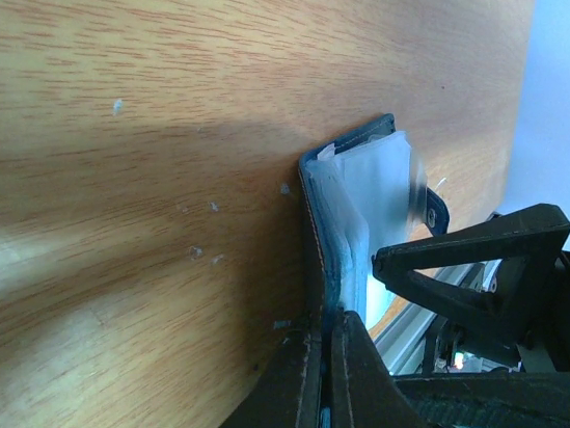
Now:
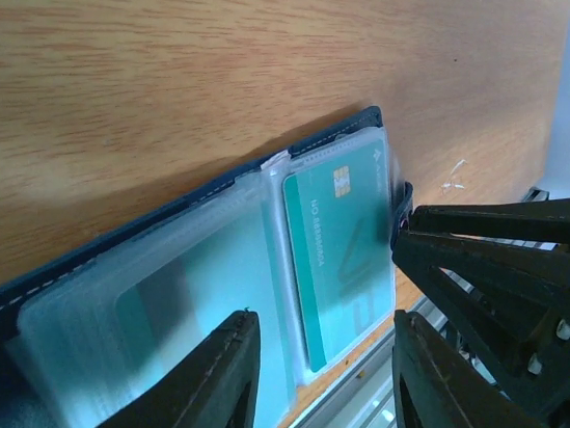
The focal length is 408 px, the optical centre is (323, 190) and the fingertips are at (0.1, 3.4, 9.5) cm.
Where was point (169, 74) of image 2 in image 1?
[248, 76]
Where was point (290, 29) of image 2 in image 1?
[331, 48]
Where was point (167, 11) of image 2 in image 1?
[251, 24]
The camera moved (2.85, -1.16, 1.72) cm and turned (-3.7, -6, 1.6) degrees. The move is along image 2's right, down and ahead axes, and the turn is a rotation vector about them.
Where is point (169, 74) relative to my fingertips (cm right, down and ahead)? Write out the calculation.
Match in image 1: (248, 76)
Lens distortion: small
Without the rotation = (248, 76) rotated by (3.7, 6, -1.6) degrees = (287, 50)
Shift in x = 287 − 169 = 118 px
Pixels from centre = 287 − 323 = -36 px
Depth = (focal length × move right − pixels from centre × move ahead) / shift = (408 × 2.85 − (-36) × 1.72) / 118 = (1162.8 − (-61.92)) / 118 = 1224.72 / 118 = 10.4 cm
Right of the camera = (x − centre x) × depth / focal length = (169 − 323) × 10.4 / 408 = -3.9 cm
Down from the camera = (y − centre y) × depth / focal length = (74 − 190) × 10.4 / 408 = -3.0 cm
Offset = (right, down, depth) − fingertips = (-3.9, -3.0, 10.4) − (0.1, 3.4, 9.5) = (-4.0, -6.4, 0.9) cm
Between the fingers? no
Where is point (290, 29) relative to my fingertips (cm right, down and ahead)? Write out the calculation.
Match in image 1: (331, 48)
Lens distortion: small
Without the rotation = (331, 48) rotated by (3.7, 6, -1.6) degrees = (370, 16)
Shift in x = 370 − 290 = 80 px
Pixels from centre = 370 − 323 = 47 px
Depth = (focal length × move right − pixels from centre × move ahead) / shift = (408 × 2.85 − 47 × 1.72) / 80 = (1162.8 − 80.84) / 80 = 1081.96 / 80 = 13.5 cm
Right of the camera = (x − centre x) × depth / focal length = (290 − 323) × 13.5 / 408 = -1.1 cm
Down from the camera = (y − centre y) × depth / focal length = (29 − 190) × 13.5 / 408 = -5.3 cm
Offset = (right, down, depth) − fingertips = (-1.1, -5.3, 13.5) − (0.1, 3.4, 9.5) = (-1.2, -8.7, 4.0) cm
Between the fingers? no
